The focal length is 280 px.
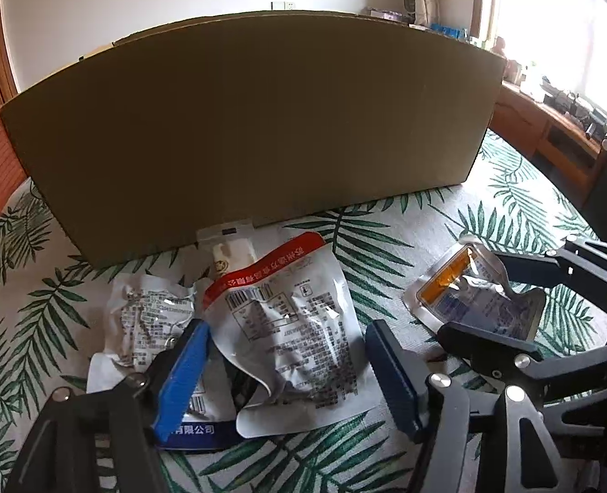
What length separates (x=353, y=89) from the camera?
0.119 m

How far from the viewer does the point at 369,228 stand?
17.6cm

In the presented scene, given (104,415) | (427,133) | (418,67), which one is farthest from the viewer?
(427,133)

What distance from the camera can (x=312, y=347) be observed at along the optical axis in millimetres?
103

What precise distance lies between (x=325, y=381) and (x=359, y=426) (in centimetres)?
2.9

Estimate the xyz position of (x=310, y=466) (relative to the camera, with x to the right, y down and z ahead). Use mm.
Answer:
(4, 89, 87)

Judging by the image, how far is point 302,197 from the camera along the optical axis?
165 millimetres

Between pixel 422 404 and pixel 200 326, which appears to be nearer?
pixel 422 404

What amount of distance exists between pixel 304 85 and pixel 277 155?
39 millimetres

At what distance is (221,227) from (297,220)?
4.9 cm

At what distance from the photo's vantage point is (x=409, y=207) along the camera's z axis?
19.2cm

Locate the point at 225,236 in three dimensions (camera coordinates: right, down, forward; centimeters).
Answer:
(-4.4, -0.6, 15.5)

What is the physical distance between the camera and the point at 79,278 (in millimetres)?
140

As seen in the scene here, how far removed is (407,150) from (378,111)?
0.137 feet

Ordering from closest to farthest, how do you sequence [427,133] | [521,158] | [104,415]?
[104,415] < [427,133] < [521,158]

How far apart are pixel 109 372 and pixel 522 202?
1.119 ft

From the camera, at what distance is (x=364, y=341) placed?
111mm

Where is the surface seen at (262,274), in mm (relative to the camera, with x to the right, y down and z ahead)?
(-18, 12, 123)

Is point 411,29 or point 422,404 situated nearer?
point 422,404

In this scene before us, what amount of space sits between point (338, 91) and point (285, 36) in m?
0.039

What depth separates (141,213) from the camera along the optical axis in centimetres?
12.9

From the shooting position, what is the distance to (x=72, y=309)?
0.409 ft

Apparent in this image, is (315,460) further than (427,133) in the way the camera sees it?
No
